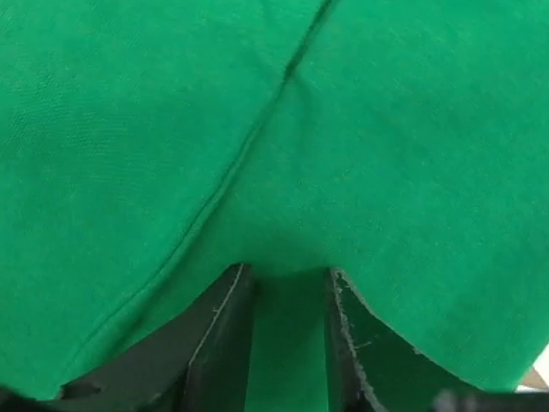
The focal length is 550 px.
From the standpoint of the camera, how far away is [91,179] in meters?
0.143

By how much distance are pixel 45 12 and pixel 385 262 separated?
10.9 cm

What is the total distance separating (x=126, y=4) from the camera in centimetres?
13.7

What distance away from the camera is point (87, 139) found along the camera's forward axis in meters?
0.141

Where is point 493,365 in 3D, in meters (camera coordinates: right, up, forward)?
(0.067, -0.049, 0.165)

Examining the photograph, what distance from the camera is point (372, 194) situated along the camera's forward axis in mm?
152

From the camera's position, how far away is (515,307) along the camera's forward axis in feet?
0.536

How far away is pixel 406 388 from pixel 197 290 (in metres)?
0.088

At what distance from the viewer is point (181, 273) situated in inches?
5.88

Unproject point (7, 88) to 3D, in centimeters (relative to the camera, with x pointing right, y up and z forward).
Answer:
(-6.4, 2.9, 13.7)

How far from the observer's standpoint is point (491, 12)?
145mm

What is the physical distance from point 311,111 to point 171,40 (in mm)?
40

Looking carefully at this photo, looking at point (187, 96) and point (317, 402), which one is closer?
point (187, 96)

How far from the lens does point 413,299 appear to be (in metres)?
0.159

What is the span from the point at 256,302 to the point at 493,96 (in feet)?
0.288

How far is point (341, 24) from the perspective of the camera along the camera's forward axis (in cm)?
14.2

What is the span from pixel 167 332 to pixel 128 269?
5.0 centimetres

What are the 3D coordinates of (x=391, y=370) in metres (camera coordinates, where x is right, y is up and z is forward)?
(0.017, -0.024, 0.081)

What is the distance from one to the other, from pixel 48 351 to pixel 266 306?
5.7 cm
